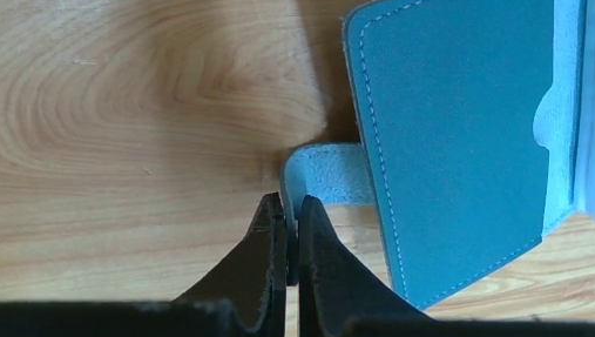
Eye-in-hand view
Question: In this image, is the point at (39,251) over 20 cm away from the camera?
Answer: no

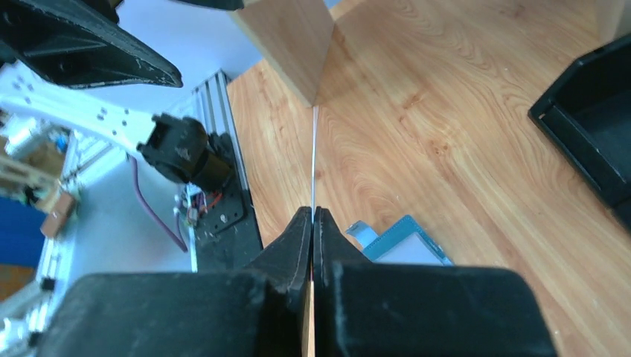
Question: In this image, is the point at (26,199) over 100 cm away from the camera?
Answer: yes

